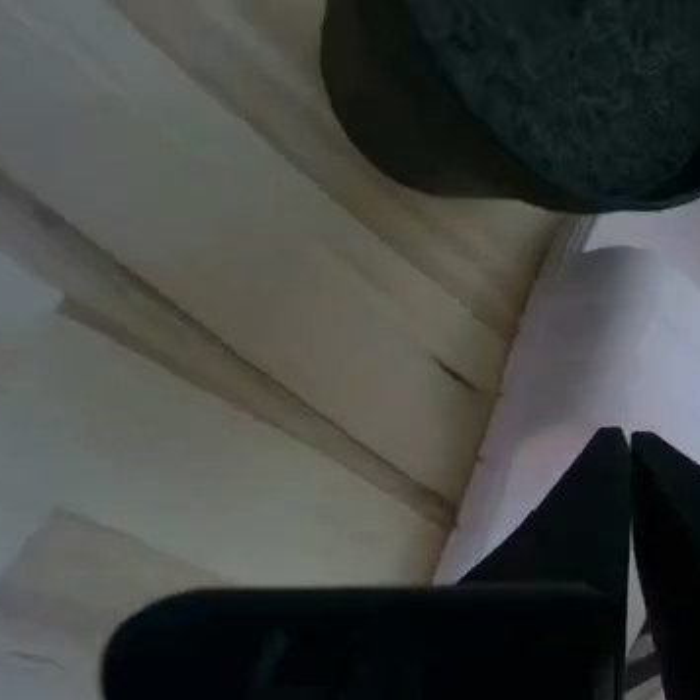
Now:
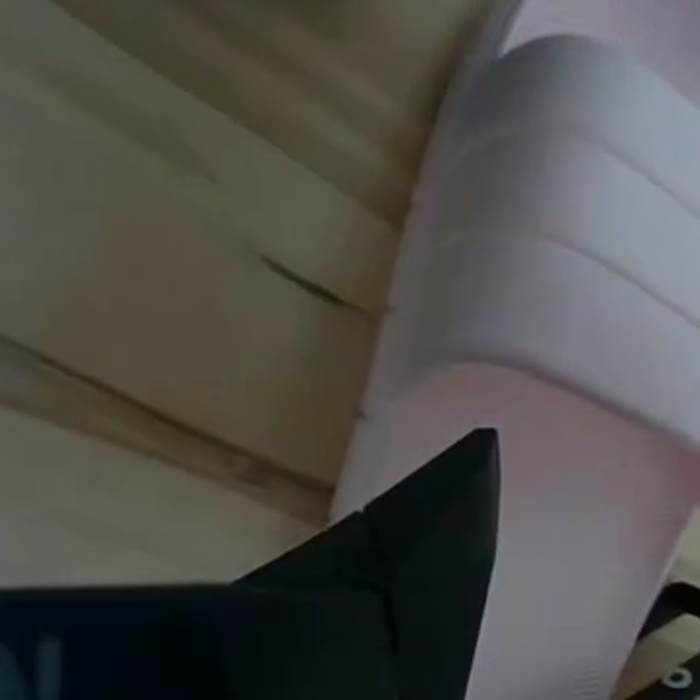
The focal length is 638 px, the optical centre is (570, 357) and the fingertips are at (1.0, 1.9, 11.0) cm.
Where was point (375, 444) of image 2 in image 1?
[489, 479]
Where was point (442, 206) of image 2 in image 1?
[548, 337]
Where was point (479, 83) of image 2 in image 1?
[571, 264]
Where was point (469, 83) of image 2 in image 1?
[565, 262]
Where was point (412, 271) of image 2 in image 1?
[525, 373]
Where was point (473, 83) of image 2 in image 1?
[567, 263]
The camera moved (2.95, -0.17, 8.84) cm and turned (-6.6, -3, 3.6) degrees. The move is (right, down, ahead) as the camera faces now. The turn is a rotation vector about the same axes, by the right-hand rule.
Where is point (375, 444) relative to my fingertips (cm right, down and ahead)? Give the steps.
In image 1: (489, 479)
Lens distortion: small
Without the rotation = (489, 479) rotated by (6.6, 3, -3.6) degrees = (529, 407)
Parallax in x = 529 - 375 = 154 px
Pixels from centre = 529 - 570 = -41 px
Depth = (focal length * move right - pixels from centre * move ahead) / parallax = (638 * 2.95 - (-41) * 8.84) / 154 = (1882.1 - (-362.44)) / 154 = 2244.54 / 154 = 14.6 cm
Right of the camera = (x - centre x) * depth / focal length = (375 - 570) * 14.6 / 638 = -4.5 cm
Down from the camera = (y - centre y) * depth / focal length = (444 - 357) * 14.6 / 638 = 2.0 cm
Offset = (right, down, depth) - fingertips = (-4.5, 2.0, 14.6) - (1.0, 1.9, 11.0) = (-5.5, 0.1, 3.6) cm
Between the fingers? no
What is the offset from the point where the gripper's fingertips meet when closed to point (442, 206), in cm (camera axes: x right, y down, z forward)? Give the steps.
In image 1: (548, 337)
Lens distortion: small
Without the rotation = (548, 337) rotated by (6.6, 3, -3.6) degrees = (578, 263)
Parallax in x = 578 - 442 = 136 px
Pixels from centre = 578 - 570 = 8 px
Depth = (focal length * move right - pixels from centre * move ahead) / parallax = (638 * 2.95 - 8 * 8.84) / 136 = (1882.1 - 70.72) / 136 = 1811.38 / 136 = 13.3 cm
Right of the camera = (x - centre x) * depth / focal length = (442 - 570) * 13.3 / 638 = -2.7 cm
Down from the camera = (y - centre y) * depth / focal length = (206 - 357) * 13.3 / 638 = -3.1 cm
Offset = (right, down, depth) - fingertips = (-2.7, -3.1, 13.3) - (1.0, 1.9, 11.0) = (-3.7, -5.0, 2.3) cm
Between the fingers? no
